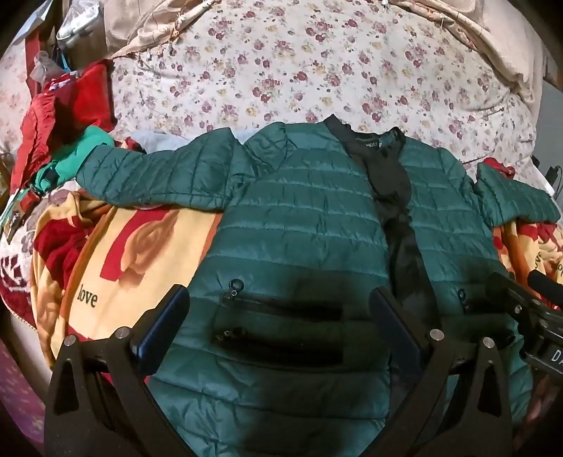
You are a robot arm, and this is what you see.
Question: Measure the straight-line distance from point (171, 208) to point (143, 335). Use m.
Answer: Roughly 0.31m.

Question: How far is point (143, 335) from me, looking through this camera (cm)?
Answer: Roughly 6cm.

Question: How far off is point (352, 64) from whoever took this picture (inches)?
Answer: Roughly 15in.

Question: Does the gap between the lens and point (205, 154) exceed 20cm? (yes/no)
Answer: Yes.

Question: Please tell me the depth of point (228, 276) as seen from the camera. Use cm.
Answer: Roughly 21cm.

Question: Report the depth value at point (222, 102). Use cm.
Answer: Roughly 45cm.

